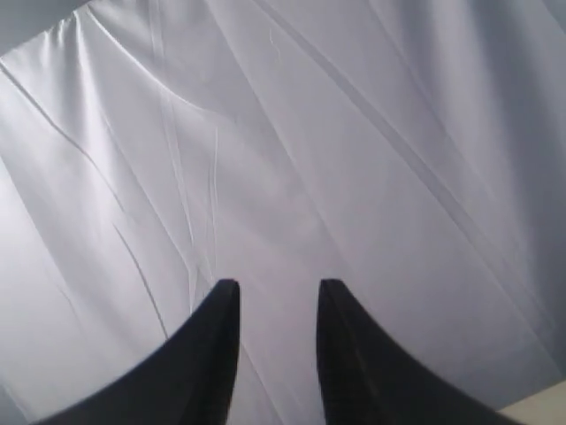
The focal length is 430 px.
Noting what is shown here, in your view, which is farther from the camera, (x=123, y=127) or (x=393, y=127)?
(x=123, y=127)

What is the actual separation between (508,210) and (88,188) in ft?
2.570

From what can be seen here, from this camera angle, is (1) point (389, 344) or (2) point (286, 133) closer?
(1) point (389, 344)

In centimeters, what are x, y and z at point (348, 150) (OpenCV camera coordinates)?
(11.9, -7.9, 77.6)

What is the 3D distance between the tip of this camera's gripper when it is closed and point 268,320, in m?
0.730

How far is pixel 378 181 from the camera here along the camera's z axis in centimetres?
76.8

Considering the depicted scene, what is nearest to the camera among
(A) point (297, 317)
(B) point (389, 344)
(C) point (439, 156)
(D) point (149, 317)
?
(B) point (389, 344)

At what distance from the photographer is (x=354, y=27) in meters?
0.763

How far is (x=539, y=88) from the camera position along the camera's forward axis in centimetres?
70.6

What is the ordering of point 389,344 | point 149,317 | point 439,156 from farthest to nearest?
point 149,317 → point 439,156 → point 389,344

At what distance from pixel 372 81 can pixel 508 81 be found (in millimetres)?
214

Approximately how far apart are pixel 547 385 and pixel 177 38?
2.965 feet

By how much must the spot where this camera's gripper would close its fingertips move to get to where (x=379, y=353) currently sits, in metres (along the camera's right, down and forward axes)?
(0.019, -0.003, -0.040)

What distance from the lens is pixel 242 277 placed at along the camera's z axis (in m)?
0.825

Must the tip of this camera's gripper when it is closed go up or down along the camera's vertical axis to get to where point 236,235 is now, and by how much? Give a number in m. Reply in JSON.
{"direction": "down", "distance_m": 0.045}

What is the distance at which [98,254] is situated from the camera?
0.884 metres

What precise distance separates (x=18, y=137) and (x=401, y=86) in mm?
776

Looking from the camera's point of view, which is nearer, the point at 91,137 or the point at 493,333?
the point at 493,333

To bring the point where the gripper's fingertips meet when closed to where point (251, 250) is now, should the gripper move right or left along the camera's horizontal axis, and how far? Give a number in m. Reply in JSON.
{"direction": "left", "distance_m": 0.056}

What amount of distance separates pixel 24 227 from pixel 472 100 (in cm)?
90.0

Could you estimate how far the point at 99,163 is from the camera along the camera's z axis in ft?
2.885

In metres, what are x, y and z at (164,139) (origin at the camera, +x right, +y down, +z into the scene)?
(-0.229, -0.107, 0.849)

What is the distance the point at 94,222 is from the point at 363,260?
53.7 centimetres

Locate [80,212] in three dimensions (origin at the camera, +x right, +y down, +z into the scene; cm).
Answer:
(-40.7, 3.7, 89.0)

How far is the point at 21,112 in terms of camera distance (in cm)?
91.7

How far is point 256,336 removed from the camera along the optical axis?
32.56 inches

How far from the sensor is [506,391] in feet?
2.472
